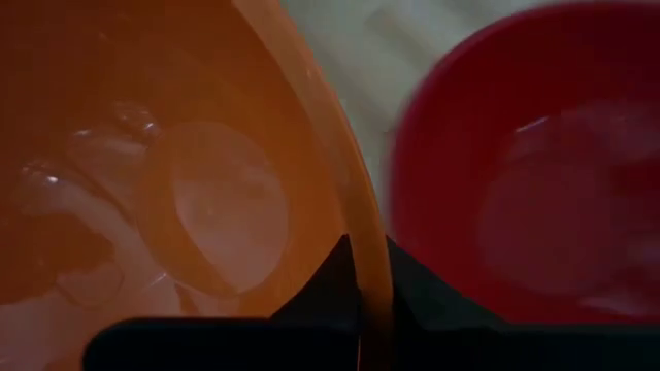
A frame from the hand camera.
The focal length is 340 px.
dist the spot at (267, 264) to the spot at (25, 273) in centimeters? Round it.
10cm.

Which object, the spot at (267, 264) or the spot at (164, 37), has more distance to the camera?
The spot at (267, 264).

Looking at this photo, what's the depth of the spot at (123, 226) in centimeters? Round it.
15cm.

Does the spot at (25, 273) sit beyond the 20cm mark from the camera?
No.

What's the depth of the spot at (571, 216) in this frame in centimeters? Round it.
22cm.

How far back from the lens is the spot at (216, 150) in centimeters? Round it.
14cm.

Tell me the distance from the camera to the spot at (631, 241). (in centimeters) Round it.
22cm.

